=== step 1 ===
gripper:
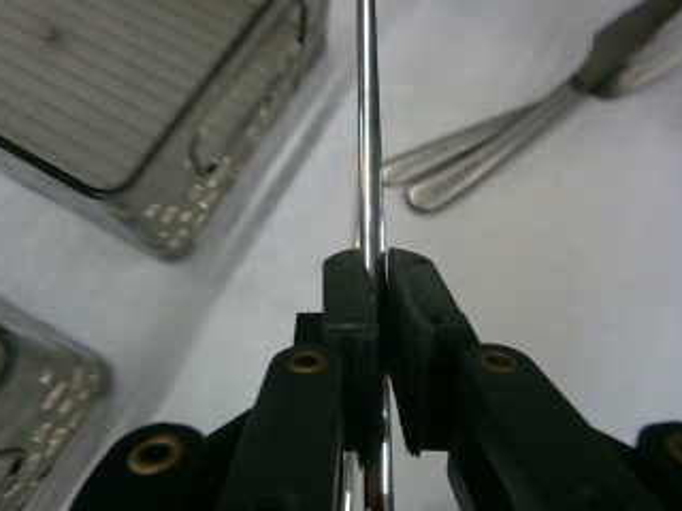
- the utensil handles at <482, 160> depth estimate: 23.8 cm
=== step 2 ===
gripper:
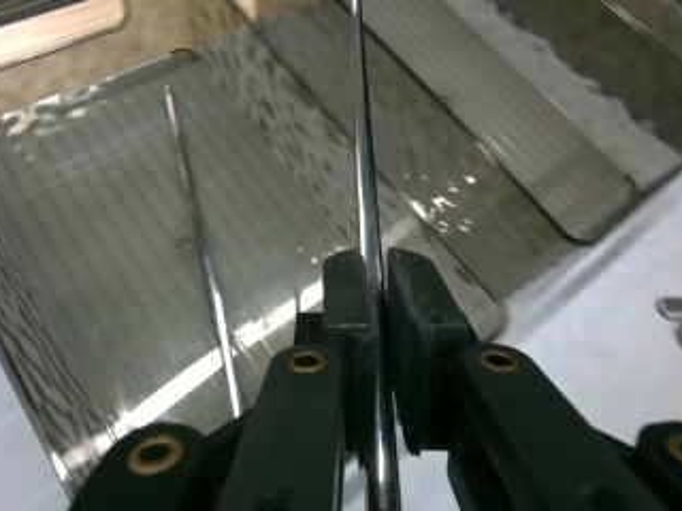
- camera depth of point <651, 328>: 27.4 cm
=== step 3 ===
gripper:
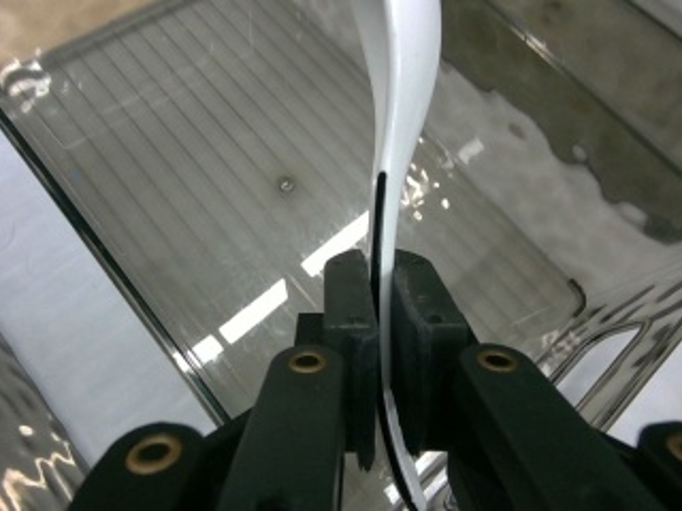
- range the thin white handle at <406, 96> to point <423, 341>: 4.7 cm
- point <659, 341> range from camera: 13.1 cm
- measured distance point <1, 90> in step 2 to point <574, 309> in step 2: 35.0 cm
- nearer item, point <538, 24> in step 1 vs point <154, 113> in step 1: point <154, 113> in step 1
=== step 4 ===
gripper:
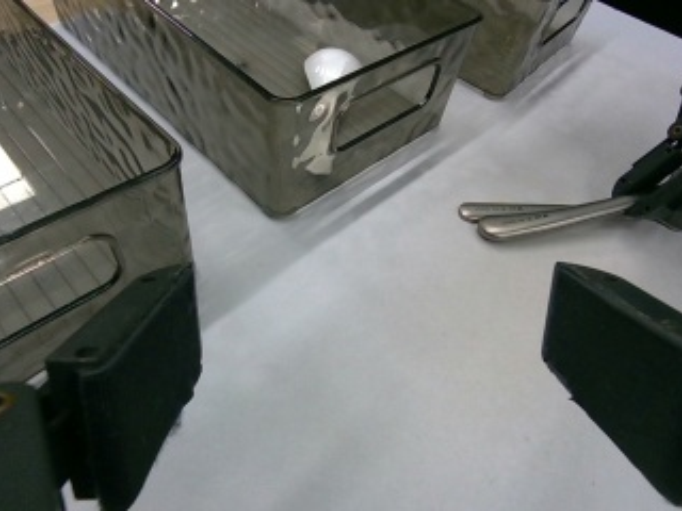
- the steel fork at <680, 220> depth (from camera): 29.2 cm
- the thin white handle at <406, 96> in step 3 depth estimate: 9.0 cm
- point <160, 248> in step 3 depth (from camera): 19.1 cm
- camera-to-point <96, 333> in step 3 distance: 17.7 cm
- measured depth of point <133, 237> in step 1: 18.8 cm
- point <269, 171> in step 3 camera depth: 21.1 cm
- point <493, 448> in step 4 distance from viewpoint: 19.2 cm
